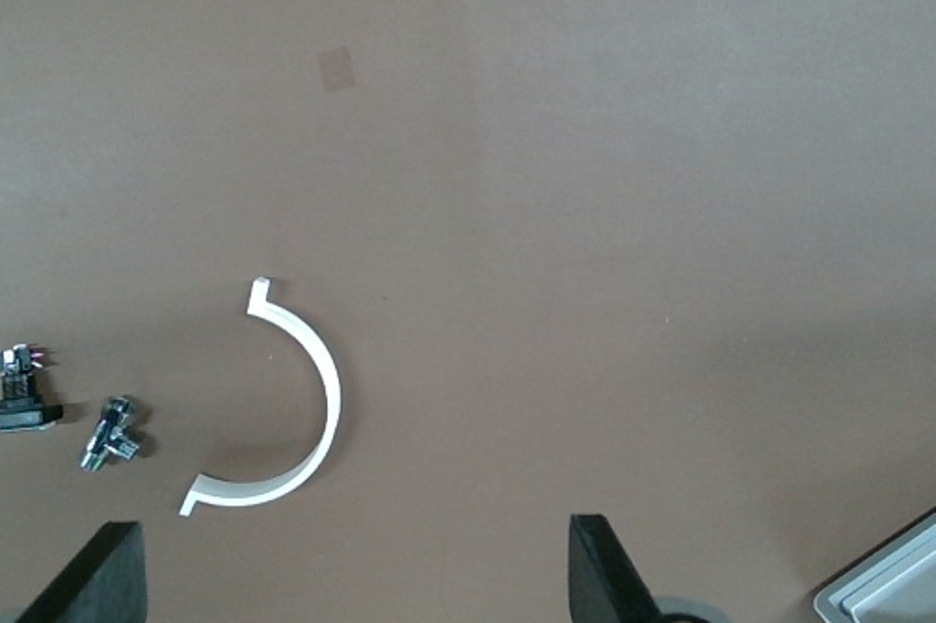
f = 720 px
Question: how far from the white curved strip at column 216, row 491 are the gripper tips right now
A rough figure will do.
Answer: Around 0.43 metres

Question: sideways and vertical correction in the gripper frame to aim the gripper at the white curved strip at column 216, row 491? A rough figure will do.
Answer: Left: 0.14 metres and down: 0.15 metres

